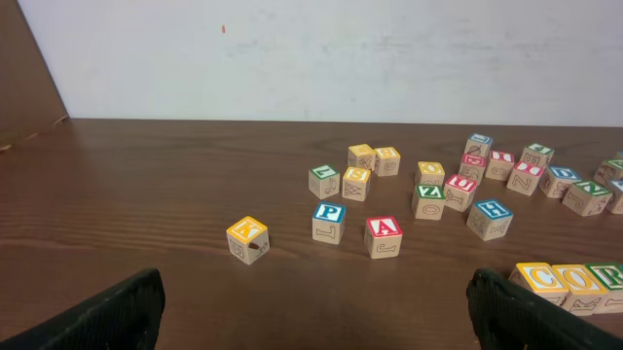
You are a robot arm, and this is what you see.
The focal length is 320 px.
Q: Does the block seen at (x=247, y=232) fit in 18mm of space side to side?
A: No.
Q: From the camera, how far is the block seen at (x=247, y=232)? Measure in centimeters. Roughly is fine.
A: About 31cm.
